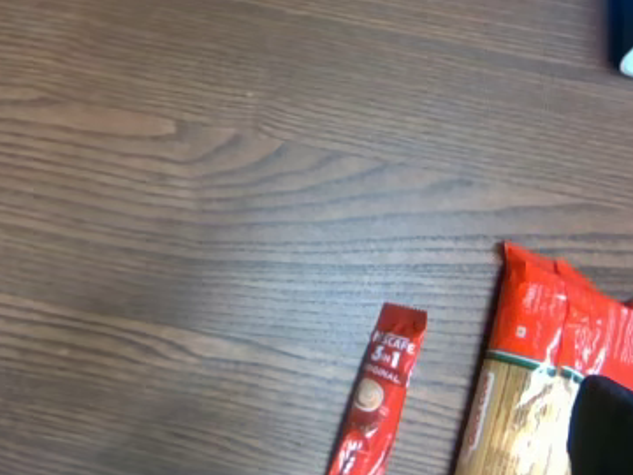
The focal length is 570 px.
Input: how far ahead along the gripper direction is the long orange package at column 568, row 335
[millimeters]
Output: 177 mm
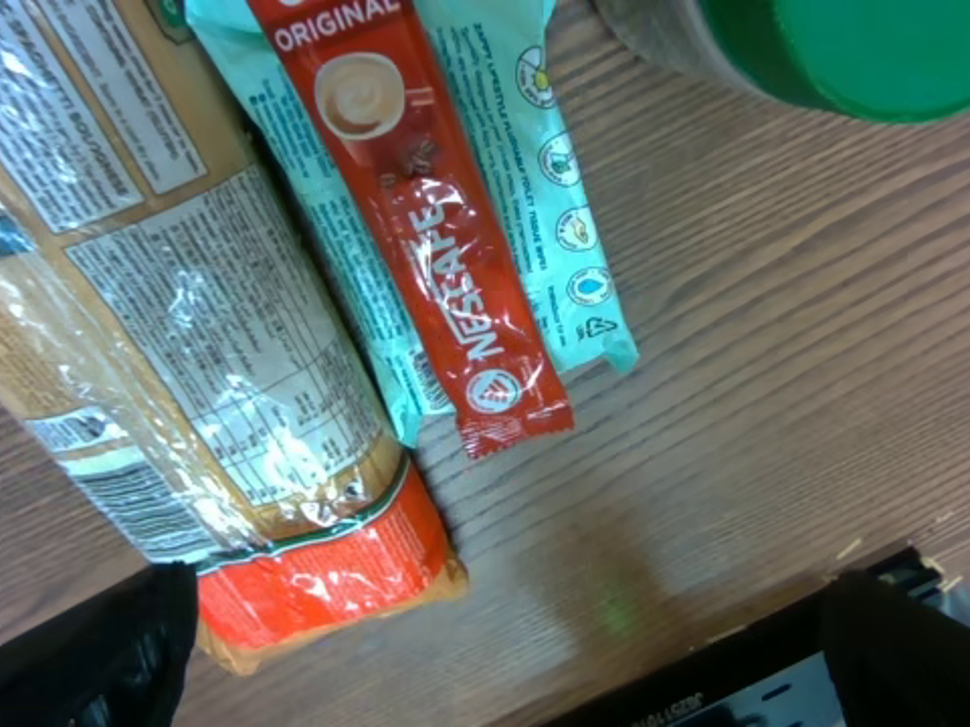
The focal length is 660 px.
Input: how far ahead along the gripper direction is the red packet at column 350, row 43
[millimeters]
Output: 65 mm
